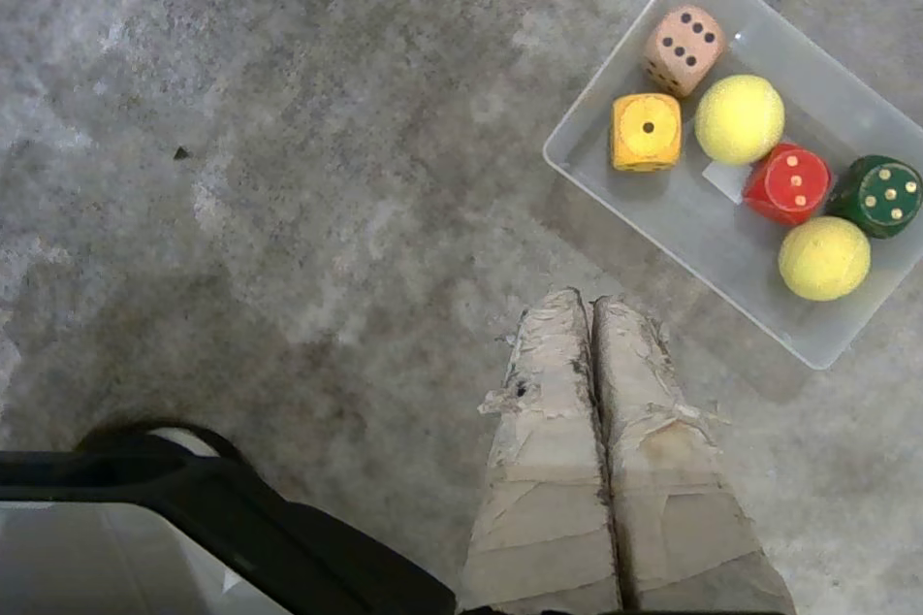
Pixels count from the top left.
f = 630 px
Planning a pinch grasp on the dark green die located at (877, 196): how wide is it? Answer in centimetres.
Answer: 5.8 centimetres
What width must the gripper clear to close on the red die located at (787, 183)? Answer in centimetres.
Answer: 5.7 centimetres
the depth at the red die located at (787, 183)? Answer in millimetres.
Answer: 465 millimetres
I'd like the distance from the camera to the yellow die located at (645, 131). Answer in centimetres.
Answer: 46.7 centimetres
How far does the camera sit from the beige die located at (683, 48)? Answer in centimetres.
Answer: 45.9 centimetres
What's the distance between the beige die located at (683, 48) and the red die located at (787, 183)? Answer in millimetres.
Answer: 126 millimetres
